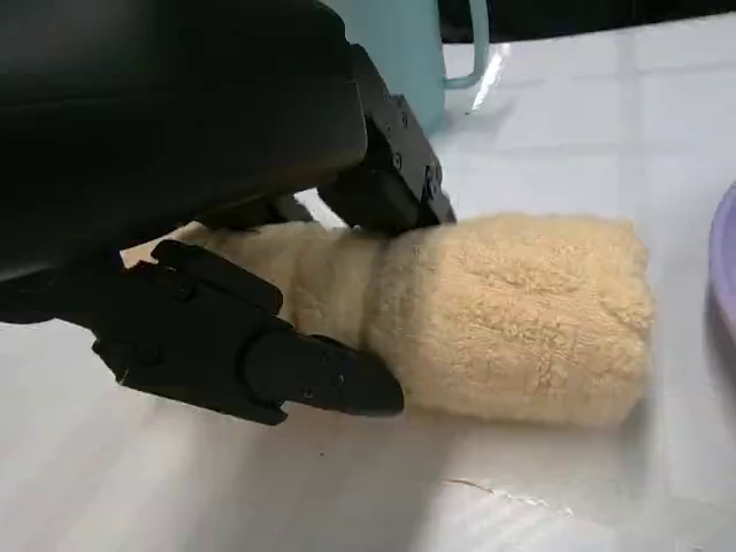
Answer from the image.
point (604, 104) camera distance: 28 centimetres
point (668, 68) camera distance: 29 centimetres
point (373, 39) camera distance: 25 centimetres
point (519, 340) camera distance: 12 centimetres
